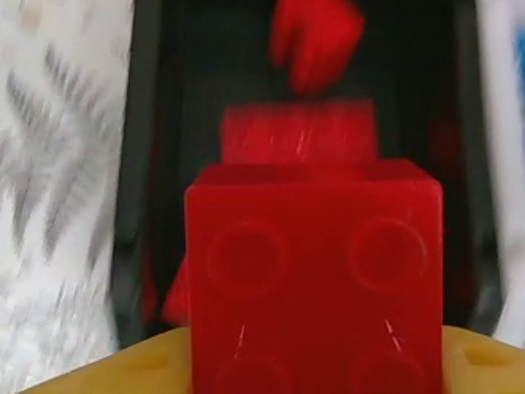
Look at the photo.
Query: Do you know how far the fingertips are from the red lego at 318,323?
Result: 2.3 cm.
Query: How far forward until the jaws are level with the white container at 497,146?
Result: 11.0 cm.
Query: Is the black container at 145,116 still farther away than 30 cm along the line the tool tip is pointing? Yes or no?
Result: No.
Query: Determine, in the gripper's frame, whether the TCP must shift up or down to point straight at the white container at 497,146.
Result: Down.
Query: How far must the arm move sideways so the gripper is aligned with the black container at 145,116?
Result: 5.2 cm to the left.
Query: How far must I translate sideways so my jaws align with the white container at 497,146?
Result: 6.1 cm to the right.
